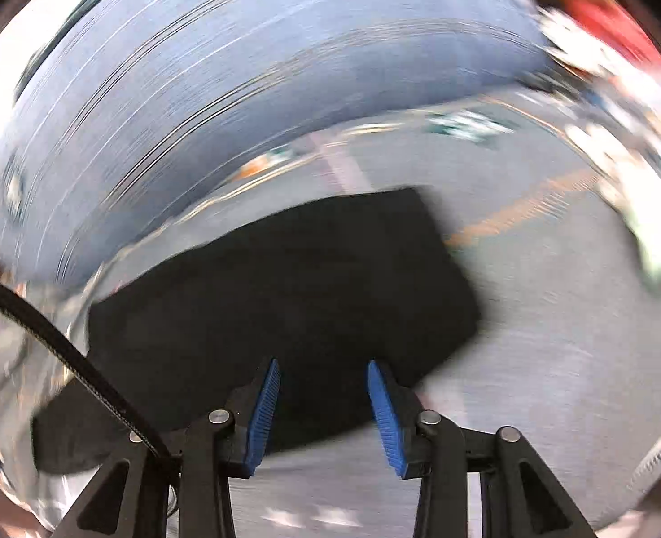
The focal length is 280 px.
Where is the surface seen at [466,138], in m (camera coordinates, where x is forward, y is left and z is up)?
(0.230, -0.136, 0.133)

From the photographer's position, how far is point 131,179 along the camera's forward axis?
32.1cm

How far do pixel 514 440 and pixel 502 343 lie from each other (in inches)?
3.13

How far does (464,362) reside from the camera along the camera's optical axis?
5.08 inches

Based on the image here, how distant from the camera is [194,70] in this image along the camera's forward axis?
0.853ft

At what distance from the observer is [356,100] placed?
0.320 metres

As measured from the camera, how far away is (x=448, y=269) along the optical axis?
0.526 feet

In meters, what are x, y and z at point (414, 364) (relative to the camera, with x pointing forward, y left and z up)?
(0.138, -0.046, -0.051)

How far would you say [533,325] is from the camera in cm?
12.4

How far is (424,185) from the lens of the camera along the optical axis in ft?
0.678

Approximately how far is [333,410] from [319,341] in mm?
42

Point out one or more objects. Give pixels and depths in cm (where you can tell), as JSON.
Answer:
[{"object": "black cable", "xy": [59, 342]}, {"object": "pants", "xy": [283, 297], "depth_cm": 18.5}]

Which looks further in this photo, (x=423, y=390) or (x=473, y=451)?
(x=423, y=390)

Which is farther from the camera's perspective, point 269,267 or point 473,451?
point 269,267

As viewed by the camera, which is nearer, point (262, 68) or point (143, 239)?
point (262, 68)

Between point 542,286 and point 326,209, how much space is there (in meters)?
0.170

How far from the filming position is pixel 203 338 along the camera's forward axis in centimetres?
18.4

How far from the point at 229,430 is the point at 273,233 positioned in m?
0.171
